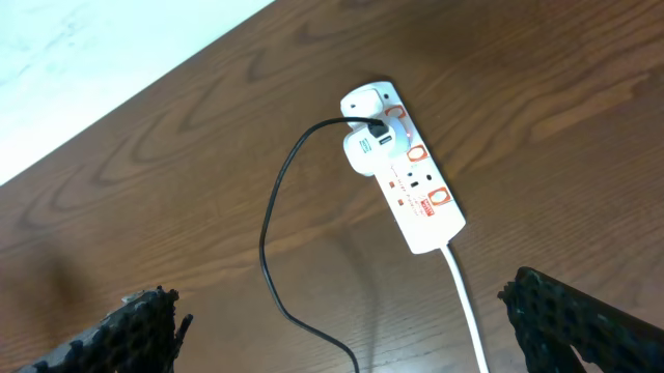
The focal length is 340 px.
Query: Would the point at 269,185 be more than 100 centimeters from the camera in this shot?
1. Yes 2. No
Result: 2
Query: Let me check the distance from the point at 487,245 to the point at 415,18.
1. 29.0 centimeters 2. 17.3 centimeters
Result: 1
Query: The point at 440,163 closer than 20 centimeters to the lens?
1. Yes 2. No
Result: 2
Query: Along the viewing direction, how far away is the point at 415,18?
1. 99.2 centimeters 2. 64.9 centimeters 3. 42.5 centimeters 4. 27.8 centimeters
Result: 3
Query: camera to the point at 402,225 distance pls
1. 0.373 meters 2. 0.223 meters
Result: 1
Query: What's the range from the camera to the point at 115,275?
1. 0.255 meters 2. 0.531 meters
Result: 2
